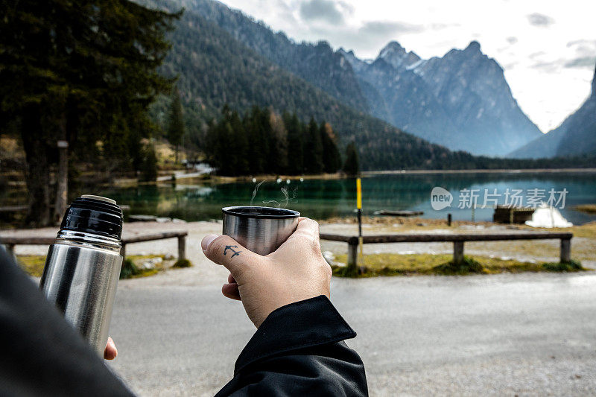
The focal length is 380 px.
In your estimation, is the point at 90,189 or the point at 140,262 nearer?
the point at 140,262

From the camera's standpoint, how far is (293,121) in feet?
252

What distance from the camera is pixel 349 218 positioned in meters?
27.0

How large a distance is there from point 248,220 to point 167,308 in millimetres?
5047

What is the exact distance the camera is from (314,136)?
240 ft

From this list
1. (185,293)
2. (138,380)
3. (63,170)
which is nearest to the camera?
(138,380)

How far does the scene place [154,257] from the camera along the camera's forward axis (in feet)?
32.0

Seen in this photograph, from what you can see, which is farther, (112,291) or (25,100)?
(25,100)

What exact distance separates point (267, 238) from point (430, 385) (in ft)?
10.3

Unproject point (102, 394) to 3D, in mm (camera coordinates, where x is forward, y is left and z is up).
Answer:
(409, 211, -211)

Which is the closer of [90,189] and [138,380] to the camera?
[138,380]

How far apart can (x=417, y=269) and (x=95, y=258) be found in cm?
806

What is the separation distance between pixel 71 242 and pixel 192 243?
12023mm

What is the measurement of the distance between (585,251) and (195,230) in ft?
48.4

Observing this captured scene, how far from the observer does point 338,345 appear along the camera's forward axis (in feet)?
2.71

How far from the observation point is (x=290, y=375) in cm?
72

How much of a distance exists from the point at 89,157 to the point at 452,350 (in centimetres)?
1863

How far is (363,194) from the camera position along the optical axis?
49375 millimetres

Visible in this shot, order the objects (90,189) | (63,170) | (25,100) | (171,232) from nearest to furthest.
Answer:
1. (171,232)
2. (25,100)
3. (63,170)
4. (90,189)

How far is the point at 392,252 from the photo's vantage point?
35.4ft

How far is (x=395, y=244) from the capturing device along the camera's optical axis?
44.1ft

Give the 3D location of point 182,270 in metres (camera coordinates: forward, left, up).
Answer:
(8.28, 2.51, -1.56)

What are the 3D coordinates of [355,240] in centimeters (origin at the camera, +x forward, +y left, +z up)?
(761, -116, -84)
